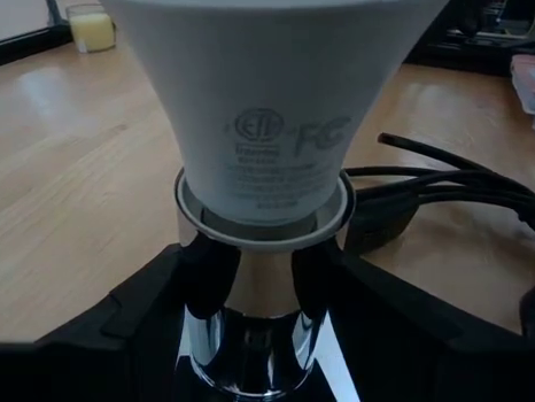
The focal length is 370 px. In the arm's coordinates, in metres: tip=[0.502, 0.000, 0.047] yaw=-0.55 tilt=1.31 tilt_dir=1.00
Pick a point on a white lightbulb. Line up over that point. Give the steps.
White lightbulb: pixel (274, 92)
Where the gripper would land: (240, 356)
Error right in the picture ≈ -0.006 m (as if seen from straight overhead; perspective puts the point's pixel right of the landing spot)
Error up in the picture ≈ -0.029 m (as if seen from straight overhead; perspective puts the point's pixel above the landing spot)
Picture right, in the arm's axes = (cos(yaw), sin(yaw)) = (cos(-0.55), sin(-0.55)) = (0.853, -0.523)
Picture up, in the arm's axes = (-sin(yaw), cos(yaw)) = (0.523, 0.853)
Move = error right × picture right + error up × picture up = -0.006 × (0.853, -0.523) + (-0.029) × (0.523, 0.853) = (-0.020, -0.022) m
Goal = tip + move = (0.502, 0.000) + (-0.020, -0.022) = (0.482, -0.022) m
Distance to move = √((-0.020)² + (-0.022)²) = 0.030 m
Lined up already (within 0.02 m)? 0.030 ≥ 0.02, so no
